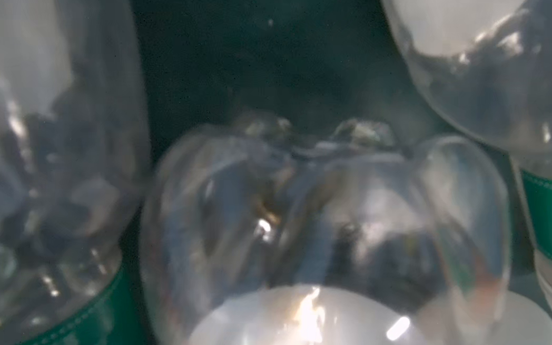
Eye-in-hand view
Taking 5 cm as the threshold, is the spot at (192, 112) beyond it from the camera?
yes
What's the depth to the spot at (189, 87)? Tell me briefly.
Roughly 8.8 cm from the viewpoint.
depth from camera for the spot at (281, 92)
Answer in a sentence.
It's 8.9 cm away.
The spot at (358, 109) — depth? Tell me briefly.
Maybe 9.2 cm.
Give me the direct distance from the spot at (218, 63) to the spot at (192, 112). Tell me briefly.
Roughly 1.2 cm in a straight line.
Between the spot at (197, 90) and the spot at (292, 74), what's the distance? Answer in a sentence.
It's about 2.3 cm.
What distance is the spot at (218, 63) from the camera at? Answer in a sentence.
That's 8.7 cm.
